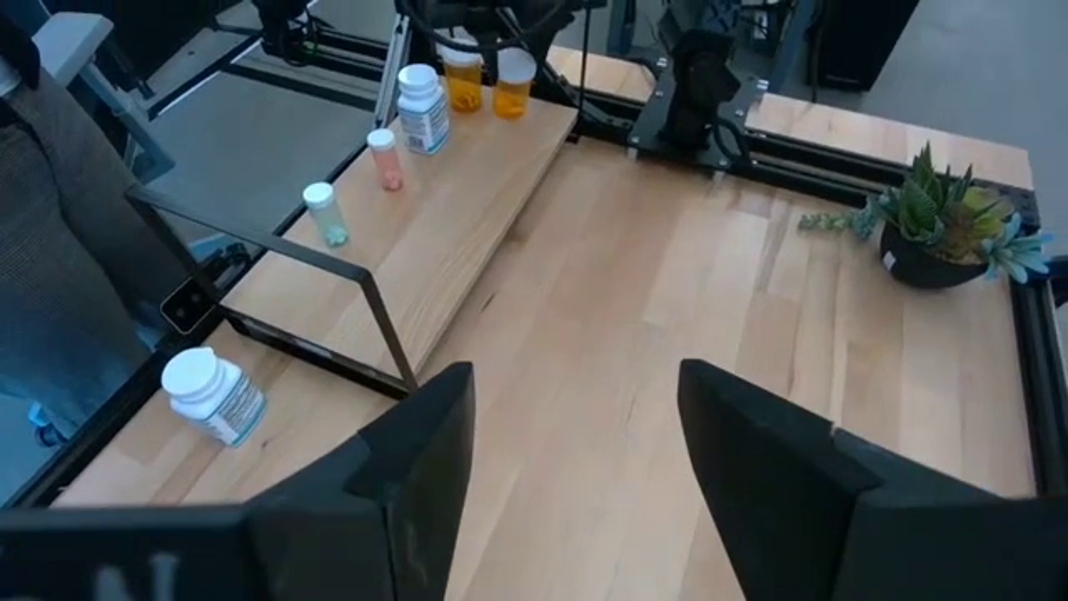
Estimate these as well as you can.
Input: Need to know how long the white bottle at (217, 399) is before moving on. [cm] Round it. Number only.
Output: 9
